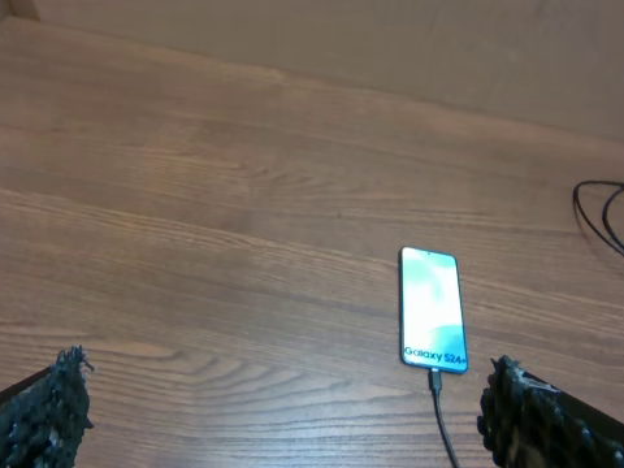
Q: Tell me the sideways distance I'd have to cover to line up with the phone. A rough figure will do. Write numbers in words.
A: right: sixteen centimetres
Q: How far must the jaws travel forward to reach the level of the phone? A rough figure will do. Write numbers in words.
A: thirty-two centimetres
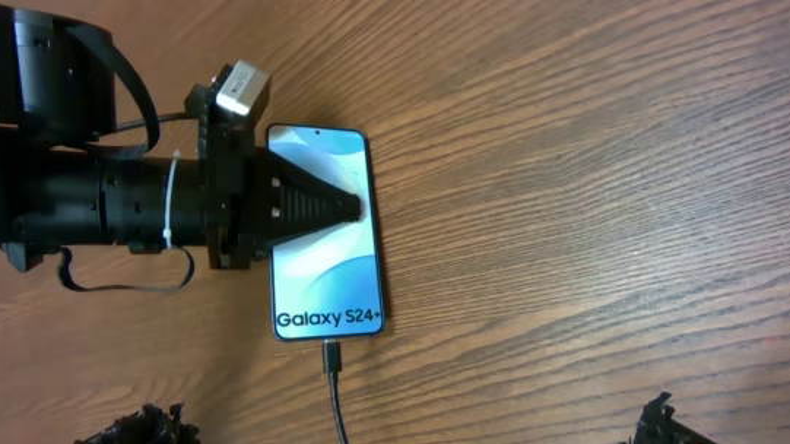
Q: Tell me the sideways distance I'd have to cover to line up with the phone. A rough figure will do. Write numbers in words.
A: left: six centimetres
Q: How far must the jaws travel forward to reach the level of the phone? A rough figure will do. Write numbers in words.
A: twenty-two centimetres
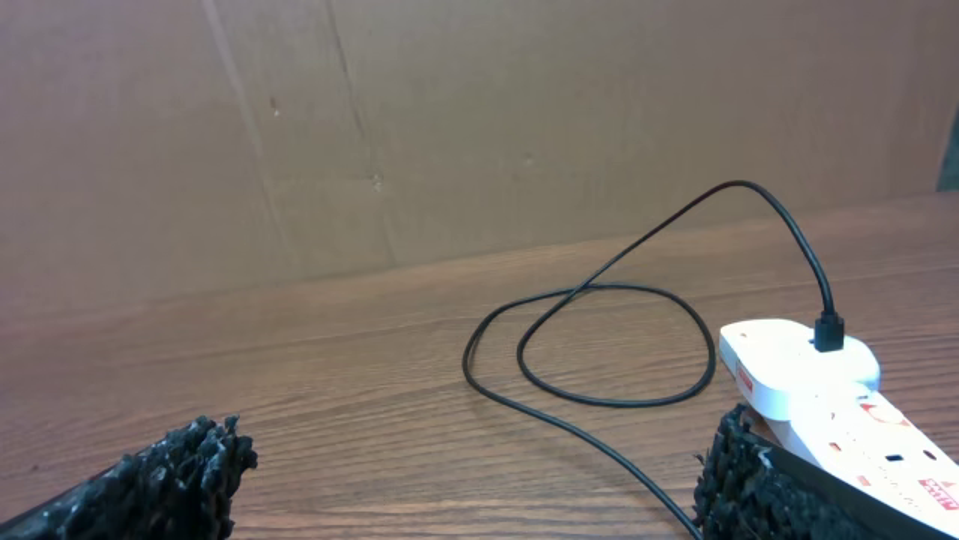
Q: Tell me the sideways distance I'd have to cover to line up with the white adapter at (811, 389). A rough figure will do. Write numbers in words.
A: right: nineteen centimetres
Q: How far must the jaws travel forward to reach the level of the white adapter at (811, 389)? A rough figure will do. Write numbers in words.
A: fifteen centimetres
